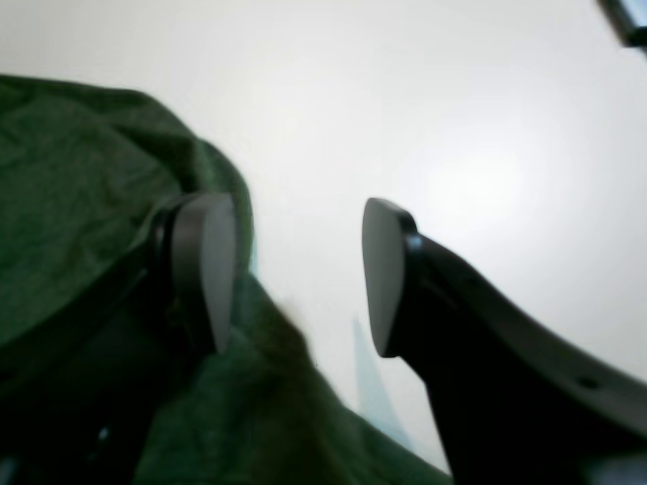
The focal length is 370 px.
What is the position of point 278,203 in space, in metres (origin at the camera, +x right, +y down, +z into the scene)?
(-0.020, -0.017, 0.160)

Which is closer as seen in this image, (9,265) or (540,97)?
(9,265)

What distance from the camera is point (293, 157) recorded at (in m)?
0.167

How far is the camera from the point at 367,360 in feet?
0.476

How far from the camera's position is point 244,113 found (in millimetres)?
171

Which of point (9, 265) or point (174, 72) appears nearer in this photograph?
point (9, 265)

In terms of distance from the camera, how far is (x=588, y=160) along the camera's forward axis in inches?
7.08

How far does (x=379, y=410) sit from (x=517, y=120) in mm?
147

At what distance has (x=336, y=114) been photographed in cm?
17.5

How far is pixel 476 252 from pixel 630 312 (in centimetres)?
6.5

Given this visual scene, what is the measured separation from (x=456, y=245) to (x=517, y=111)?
0.078 m

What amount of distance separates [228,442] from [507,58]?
0.706 ft

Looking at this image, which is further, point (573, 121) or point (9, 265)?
point (573, 121)

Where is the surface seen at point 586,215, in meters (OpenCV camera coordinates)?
(0.114, -0.012, 0.171)

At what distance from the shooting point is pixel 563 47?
0.658 ft

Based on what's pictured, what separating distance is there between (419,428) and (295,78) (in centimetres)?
16.1

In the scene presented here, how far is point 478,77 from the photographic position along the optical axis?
0.189 m

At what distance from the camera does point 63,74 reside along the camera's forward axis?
0.556 ft

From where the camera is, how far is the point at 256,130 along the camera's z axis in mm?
169

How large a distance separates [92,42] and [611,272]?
26.1 centimetres

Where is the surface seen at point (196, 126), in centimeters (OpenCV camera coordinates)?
(-5.9, -5.4, 16.7)
